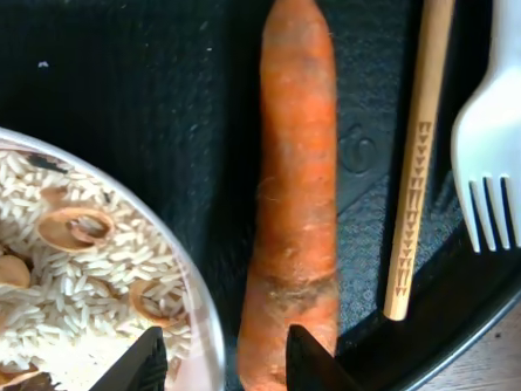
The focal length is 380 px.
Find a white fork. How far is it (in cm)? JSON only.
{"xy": [494, 130], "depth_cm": 12.3}
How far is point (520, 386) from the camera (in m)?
0.171
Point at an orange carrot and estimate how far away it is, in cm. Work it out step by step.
Location: (293, 199)
Endpoints: (258, 203), (336, 209)
Size in the image = √((336 - 258)² + (209 - 203)²) = 78 px
Physical size ≈ 2.3 cm
Distance from the camera = focal length · physical size / size in the image = 380 · 2.3 / 78 = 11.2 cm
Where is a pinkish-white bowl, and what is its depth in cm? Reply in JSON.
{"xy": [205, 350], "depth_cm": 10.2}
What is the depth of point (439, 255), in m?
0.141
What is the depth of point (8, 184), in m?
0.101
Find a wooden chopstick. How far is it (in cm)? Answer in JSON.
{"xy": [418, 164], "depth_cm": 12.4}
